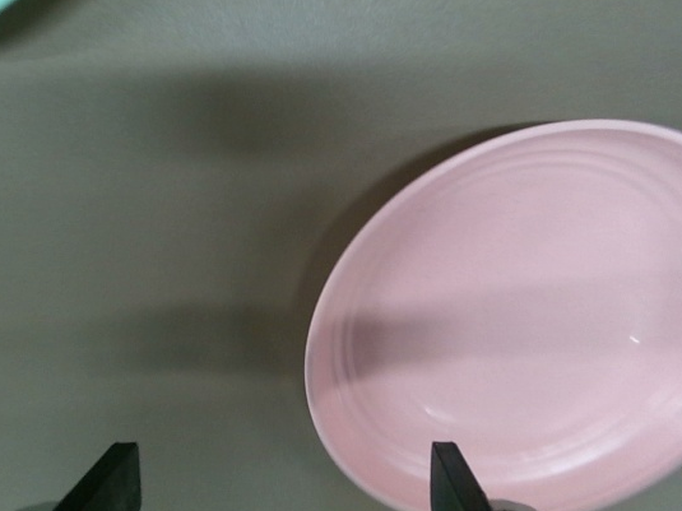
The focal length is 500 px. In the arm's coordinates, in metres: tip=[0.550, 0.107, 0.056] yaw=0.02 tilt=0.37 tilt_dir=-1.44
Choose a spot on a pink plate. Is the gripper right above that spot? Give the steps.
Pink plate: pixel (522, 312)
Spot straight below the gripper: (287, 345)
Error right in the image ~ 0.101 m
Error up in the image ~ 0.016 m
Image right, in the arm's axes = (cos(yaw), sin(yaw)) = (cos(0.02), sin(0.02)) = (1.000, 0.020)
Image up, in the arm's axes = (-sin(yaw), cos(yaw)) = (-0.020, 1.000)
Move = error right * image right + error up * image up = 0.101 * (1.000, 0.020) + 0.016 * (-0.020, 1.000) = (0.101, 0.018) m
Goal = tip + move = (0.550, 0.107) + (0.101, 0.018) = (0.651, 0.125) m
Distance to move = sqrt(0.101**2 + 0.018**2) = 0.103 m
Lined up (within 0.02 m)? 0.103 >= 0.02, so no
